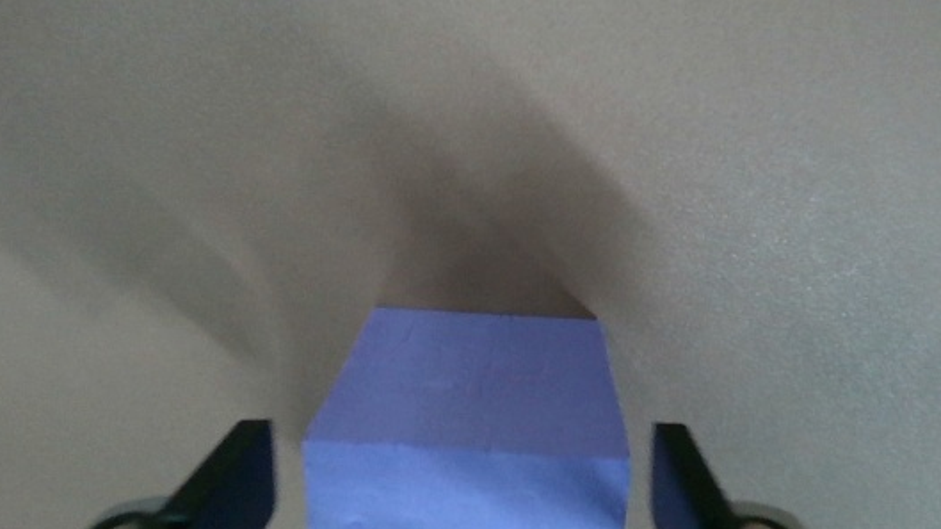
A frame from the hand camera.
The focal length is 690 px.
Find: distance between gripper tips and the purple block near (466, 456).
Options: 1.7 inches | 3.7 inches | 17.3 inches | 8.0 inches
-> 1.7 inches
